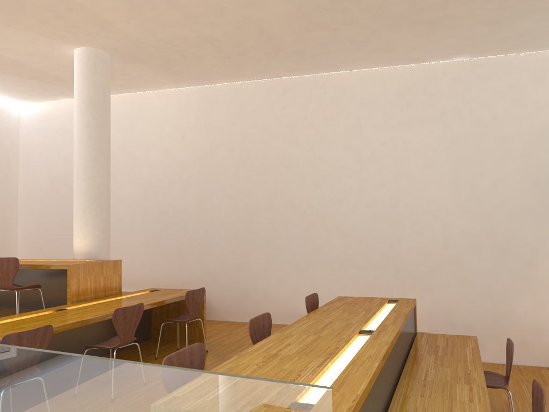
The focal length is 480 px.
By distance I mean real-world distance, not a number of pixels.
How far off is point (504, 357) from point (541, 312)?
668mm

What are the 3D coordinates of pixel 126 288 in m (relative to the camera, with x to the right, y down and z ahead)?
(-2.32, 1.30, 7.48)

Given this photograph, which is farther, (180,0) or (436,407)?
(180,0)

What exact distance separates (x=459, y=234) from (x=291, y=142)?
8.14ft

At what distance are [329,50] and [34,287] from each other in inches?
166

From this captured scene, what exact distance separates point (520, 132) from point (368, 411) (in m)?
4.61

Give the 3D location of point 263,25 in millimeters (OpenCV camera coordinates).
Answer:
(-118, -1945, 5126)

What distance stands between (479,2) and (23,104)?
296 inches

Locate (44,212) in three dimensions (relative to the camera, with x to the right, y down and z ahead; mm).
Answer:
(-3939, 106, 8153)

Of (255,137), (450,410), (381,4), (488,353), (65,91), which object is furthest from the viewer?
(65,91)

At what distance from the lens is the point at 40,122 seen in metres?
8.28

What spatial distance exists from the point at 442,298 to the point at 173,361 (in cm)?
437

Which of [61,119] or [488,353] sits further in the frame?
[61,119]

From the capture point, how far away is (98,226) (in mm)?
5691

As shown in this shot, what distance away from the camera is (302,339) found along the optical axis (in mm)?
2939

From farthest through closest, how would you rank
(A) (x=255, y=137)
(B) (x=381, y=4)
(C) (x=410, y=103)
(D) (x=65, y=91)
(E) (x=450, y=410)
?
(D) (x=65, y=91), (A) (x=255, y=137), (C) (x=410, y=103), (B) (x=381, y=4), (E) (x=450, y=410)

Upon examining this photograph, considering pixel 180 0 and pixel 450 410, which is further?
pixel 180 0

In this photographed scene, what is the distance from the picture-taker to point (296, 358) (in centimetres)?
250

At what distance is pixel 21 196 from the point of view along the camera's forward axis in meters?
8.36

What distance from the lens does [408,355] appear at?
12.1 feet

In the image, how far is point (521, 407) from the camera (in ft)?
13.7

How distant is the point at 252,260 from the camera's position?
6730 mm

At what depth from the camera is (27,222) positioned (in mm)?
8285
